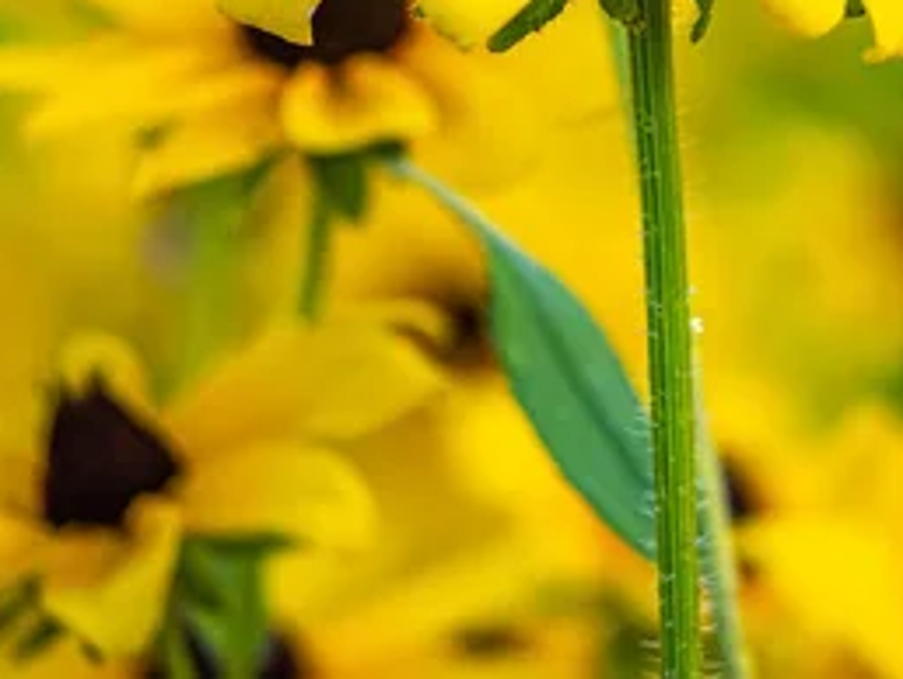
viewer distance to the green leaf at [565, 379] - 40.7 cm
